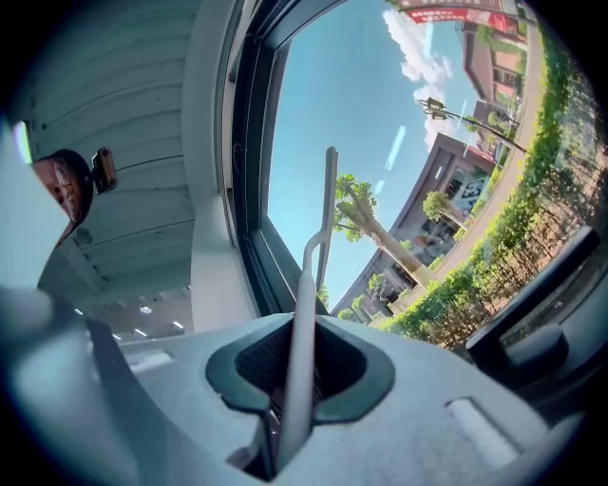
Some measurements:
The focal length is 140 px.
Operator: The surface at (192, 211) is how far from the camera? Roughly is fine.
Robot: I'd estimate 51 in.
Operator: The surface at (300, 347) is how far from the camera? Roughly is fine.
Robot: I'd estimate 3 in.
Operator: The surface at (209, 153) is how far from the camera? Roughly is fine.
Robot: I'd estimate 34 in.
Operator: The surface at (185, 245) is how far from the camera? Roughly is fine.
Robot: I'd estimate 58 in.
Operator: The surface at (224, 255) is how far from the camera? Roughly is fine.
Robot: I'd estimate 24 in.
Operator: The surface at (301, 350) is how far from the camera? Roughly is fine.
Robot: I'd estimate 3 in.
